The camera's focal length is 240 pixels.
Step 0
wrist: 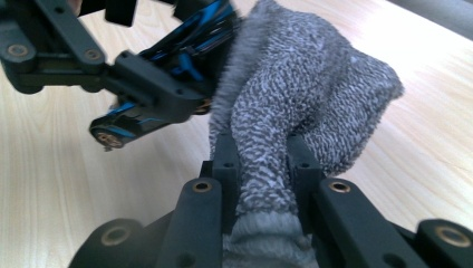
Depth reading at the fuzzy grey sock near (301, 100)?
about 8.8 centimetres
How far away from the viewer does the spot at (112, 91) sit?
about 11.0 centimetres
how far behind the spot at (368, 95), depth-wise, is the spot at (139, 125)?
about 6.1 centimetres
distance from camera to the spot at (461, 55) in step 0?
about 30.4 centimetres
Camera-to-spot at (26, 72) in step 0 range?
about 9.0 centimetres
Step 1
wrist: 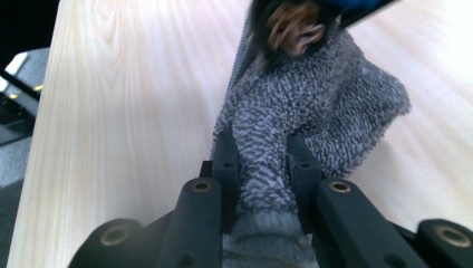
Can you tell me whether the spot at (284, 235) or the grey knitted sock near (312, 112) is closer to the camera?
the spot at (284, 235)
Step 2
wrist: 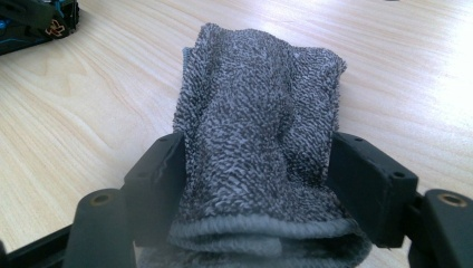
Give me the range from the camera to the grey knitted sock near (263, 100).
about 9.3 centimetres
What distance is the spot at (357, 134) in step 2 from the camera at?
about 14.9 centimetres
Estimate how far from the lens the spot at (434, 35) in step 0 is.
about 33.1 centimetres
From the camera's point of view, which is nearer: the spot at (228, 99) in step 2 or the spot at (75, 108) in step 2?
the spot at (228, 99) in step 2
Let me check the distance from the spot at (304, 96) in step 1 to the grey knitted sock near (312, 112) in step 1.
about 0.8 centimetres
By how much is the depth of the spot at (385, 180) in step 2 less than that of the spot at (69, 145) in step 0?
19.3 centimetres
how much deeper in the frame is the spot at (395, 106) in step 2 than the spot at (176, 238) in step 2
about 8.2 centimetres
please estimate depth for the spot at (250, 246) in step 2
about 7.0 centimetres
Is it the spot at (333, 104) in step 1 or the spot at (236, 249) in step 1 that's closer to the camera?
the spot at (236, 249) in step 1
